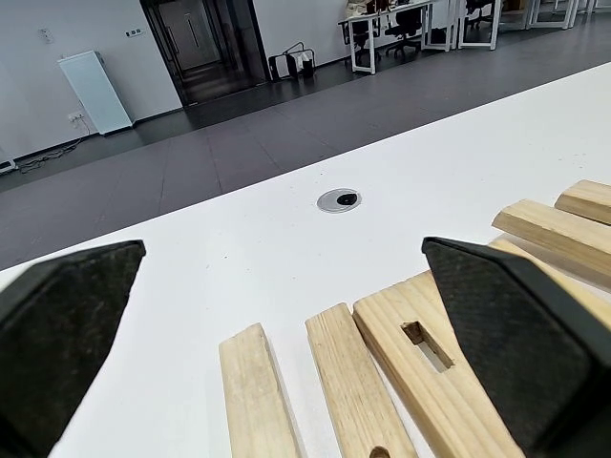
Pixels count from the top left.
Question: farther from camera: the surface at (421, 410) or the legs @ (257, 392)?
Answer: The legs @ (257, 392)

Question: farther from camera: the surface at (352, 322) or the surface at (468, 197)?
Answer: The surface at (468, 197)

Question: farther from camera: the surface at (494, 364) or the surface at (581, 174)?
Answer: The surface at (581, 174)

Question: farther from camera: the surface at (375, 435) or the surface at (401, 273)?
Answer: The surface at (401, 273)

